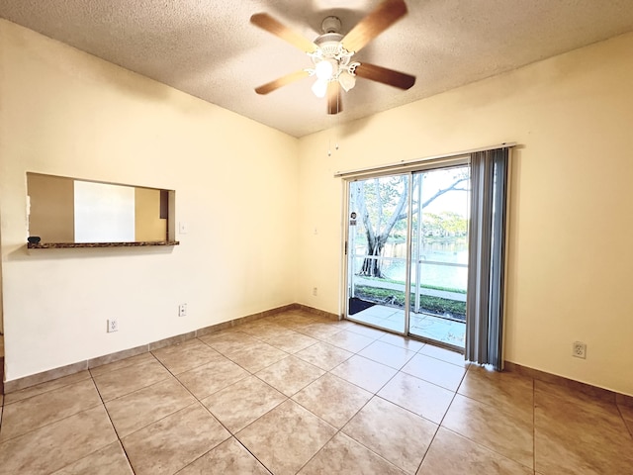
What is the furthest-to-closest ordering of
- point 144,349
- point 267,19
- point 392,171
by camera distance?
1. point 392,171
2. point 144,349
3. point 267,19

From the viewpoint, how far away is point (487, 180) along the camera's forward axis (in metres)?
2.36

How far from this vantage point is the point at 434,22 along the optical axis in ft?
5.92

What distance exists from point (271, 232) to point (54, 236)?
2248 millimetres

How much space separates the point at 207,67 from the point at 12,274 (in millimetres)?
2264

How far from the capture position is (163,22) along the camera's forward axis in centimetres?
184

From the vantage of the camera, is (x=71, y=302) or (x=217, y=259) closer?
(x=71, y=302)

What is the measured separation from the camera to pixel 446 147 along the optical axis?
270 cm

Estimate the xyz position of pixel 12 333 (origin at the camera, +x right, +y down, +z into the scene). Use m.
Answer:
(-2.27, 0.72, 1.94)

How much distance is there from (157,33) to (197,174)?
1.30 metres

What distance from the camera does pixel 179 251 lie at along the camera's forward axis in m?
2.83

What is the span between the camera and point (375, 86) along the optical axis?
2.60 meters

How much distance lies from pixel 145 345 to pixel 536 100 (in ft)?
14.0

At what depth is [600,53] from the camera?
77.4 inches

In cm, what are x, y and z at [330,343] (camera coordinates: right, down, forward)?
(16, 118, 288)

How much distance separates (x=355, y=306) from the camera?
4.04 meters

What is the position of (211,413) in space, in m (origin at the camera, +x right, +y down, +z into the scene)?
(-0.71, 1.19, 1.75)

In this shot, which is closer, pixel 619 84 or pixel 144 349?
pixel 619 84

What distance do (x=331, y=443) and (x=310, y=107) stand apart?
10.4 feet

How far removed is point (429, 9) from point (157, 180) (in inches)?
106

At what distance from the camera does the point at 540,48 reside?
205cm

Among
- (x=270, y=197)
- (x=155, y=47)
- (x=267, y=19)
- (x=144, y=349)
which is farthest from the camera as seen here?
(x=270, y=197)

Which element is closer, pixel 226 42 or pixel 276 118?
pixel 226 42
